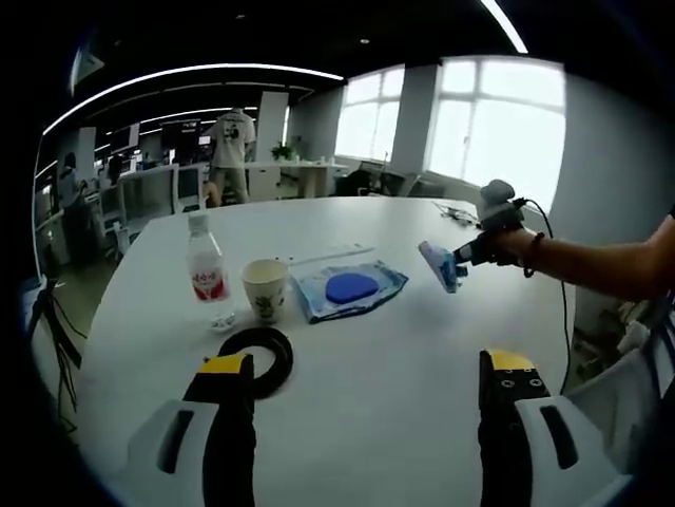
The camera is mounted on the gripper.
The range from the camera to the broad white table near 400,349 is 31cm.
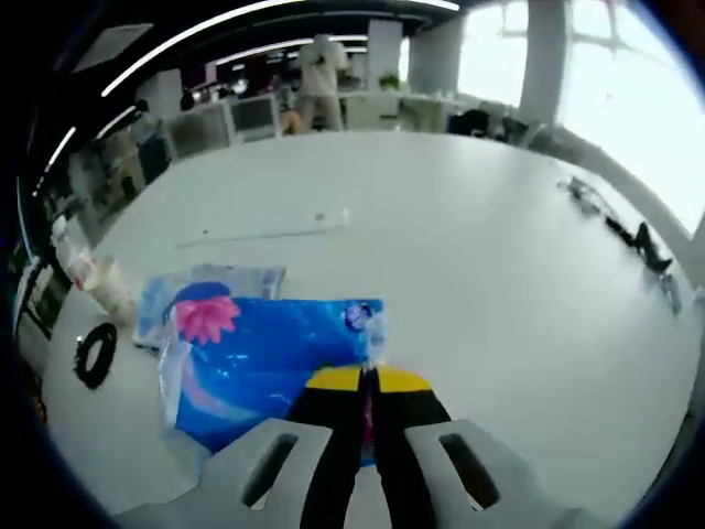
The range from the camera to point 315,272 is 26cm.
